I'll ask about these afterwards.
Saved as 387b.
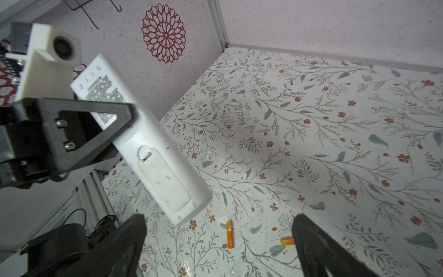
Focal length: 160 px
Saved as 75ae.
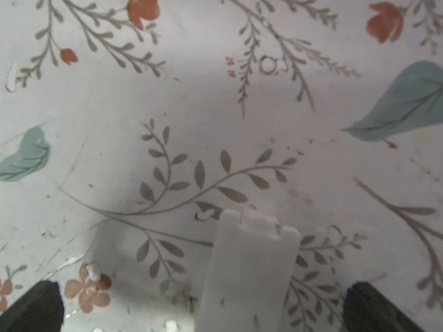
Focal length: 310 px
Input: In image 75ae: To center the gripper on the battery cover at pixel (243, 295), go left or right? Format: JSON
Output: {"result": "right"}
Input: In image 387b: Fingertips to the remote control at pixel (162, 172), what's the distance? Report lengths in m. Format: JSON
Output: {"result_m": 0.080}
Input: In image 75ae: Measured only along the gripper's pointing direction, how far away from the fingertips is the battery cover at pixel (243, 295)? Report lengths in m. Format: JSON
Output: {"result_m": 0.007}
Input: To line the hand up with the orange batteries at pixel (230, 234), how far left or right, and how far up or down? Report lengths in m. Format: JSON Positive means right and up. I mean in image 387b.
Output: {"right_m": 0.023, "up_m": -0.214}
